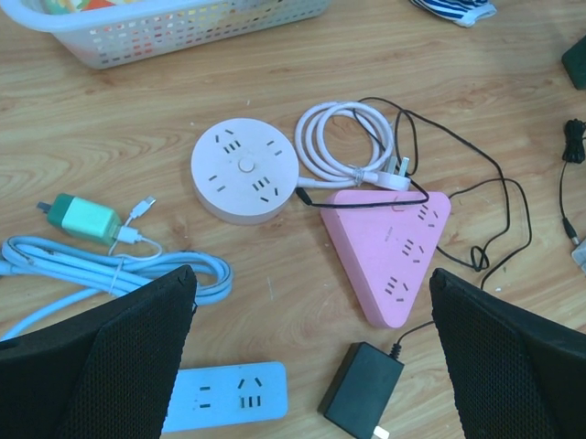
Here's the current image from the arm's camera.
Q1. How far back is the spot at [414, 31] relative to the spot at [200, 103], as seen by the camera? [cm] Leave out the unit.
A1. 8.8

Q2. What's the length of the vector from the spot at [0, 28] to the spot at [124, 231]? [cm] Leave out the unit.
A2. 25.1

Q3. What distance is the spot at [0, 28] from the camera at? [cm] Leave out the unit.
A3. 40.2

